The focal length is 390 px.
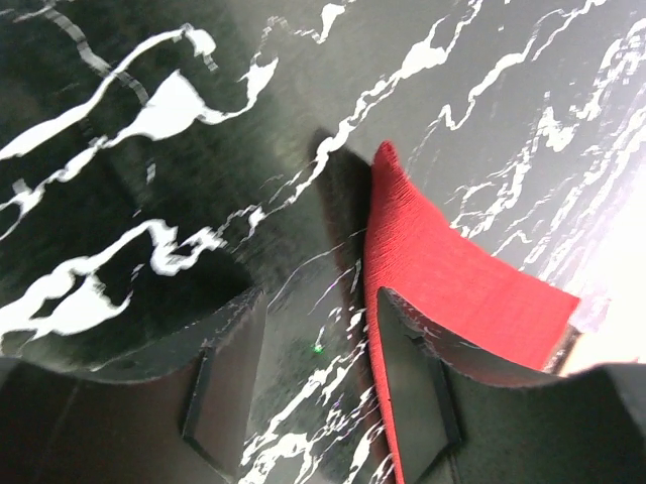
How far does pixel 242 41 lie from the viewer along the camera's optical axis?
113mm

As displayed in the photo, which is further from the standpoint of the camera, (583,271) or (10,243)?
(583,271)

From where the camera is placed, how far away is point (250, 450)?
0.603 feet

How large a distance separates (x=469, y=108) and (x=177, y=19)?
0.497ft

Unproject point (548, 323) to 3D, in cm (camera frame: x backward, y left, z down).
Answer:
(-44.8, -25.7, 8.9)

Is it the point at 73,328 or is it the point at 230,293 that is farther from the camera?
the point at 230,293

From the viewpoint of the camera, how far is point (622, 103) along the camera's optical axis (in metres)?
0.361

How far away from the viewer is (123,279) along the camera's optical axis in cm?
11.6

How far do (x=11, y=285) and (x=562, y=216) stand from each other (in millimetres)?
403

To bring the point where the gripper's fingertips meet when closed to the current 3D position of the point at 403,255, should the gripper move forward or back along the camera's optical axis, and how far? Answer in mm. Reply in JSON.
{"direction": "forward", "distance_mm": 45}

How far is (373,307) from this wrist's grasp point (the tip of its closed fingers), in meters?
0.060

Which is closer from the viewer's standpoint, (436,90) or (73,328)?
(73,328)

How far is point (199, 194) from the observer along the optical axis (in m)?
0.121

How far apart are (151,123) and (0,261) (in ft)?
0.164

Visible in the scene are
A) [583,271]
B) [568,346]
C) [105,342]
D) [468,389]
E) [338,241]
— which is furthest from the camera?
[568,346]

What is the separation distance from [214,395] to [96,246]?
0.183ft

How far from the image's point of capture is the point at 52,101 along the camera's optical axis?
0.090m

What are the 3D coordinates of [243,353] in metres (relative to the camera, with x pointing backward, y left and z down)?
(-0.115, 0.024, 0.032)

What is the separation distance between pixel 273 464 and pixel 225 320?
0.131 metres

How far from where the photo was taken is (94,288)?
0.111 metres

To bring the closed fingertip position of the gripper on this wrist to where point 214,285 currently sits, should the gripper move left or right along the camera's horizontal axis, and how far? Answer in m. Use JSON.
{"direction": "left", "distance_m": 0.037}

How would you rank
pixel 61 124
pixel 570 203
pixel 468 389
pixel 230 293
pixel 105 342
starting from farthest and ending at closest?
pixel 570 203
pixel 230 293
pixel 105 342
pixel 61 124
pixel 468 389

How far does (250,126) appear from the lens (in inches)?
4.91

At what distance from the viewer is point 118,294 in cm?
11.6

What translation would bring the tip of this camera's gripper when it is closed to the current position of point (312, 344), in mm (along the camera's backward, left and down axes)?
(-36, 4, 27)

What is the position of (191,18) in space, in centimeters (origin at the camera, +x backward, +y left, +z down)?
(-10.2, 3.5, -6.0)

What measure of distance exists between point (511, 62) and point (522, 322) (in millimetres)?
262
